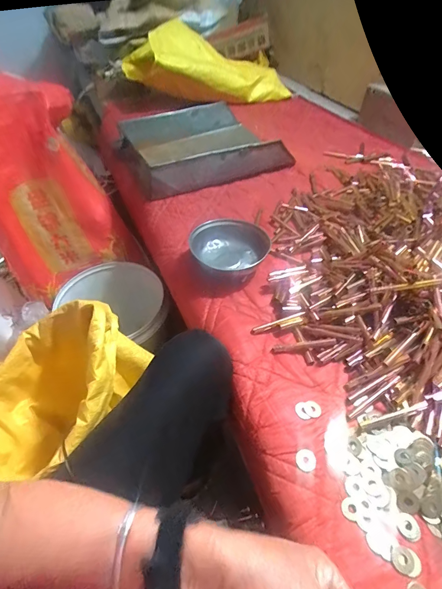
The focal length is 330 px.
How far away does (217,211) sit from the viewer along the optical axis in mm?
775

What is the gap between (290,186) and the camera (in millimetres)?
844

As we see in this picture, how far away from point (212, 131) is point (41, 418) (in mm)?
879

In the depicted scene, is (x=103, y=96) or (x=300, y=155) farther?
(x=103, y=96)

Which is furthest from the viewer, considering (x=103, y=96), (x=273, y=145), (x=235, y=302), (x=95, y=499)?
(x=103, y=96)

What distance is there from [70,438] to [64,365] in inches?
6.49

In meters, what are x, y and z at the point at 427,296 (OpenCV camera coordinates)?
(0.291, 0.003, 0.464)

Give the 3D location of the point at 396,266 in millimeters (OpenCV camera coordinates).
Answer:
(276, -44, 518)

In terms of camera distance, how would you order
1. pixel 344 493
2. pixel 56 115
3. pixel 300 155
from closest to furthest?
pixel 344 493 < pixel 56 115 < pixel 300 155

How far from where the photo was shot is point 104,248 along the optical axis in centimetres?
87.4

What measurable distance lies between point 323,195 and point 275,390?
517 mm

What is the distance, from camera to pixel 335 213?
0.714m

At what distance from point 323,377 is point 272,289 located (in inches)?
6.62

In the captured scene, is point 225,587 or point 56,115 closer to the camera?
point 225,587

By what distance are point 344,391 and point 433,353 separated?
0.412 ft

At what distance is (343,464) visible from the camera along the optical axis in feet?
1.258

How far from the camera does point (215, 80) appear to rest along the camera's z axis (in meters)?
1.017

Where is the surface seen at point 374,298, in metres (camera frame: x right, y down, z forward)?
(0.229, 0.007, 0.491)

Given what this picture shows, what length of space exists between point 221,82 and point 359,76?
55.1cm

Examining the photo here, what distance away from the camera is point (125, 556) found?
0.821 feet

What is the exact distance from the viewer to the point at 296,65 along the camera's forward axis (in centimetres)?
137.3

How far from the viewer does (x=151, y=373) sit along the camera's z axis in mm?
433
